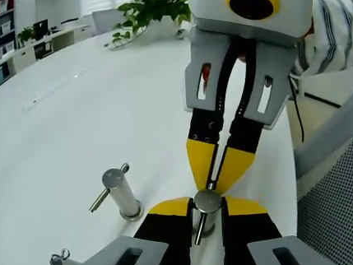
In terms of distance to the camera, between the upright metal pin near (x=208, y=202) and pixel (x=129, y=219) the larger belongs to pixel (x=129, y=219).
Of pixel (x=291, y=182) and pixel (x=276, y=99), the one farther from the camera is pixel (x=291, y=182).
In this image, pixel (x=351, y=80) is behind pixel (x=77, y=57) by roughly seventy-four centimetres.
Given pixel (x=131, y=165) and pixel (x=141, y=198), the farther one from the lens is pixel (x=131, y=165).
Going straight from pixel (x=131, y=165) to the upright metal pin near (x=208, y=202) covers thirteen centimetres.
The segment joining pixel (x=129, y=219) and pixel (x=77, y=57) has a length of seventy-four centimetres.
Pixel (x=291, y=182) and pixel (x=351, y=80) sit about two hundred sixty centimetres from each other.
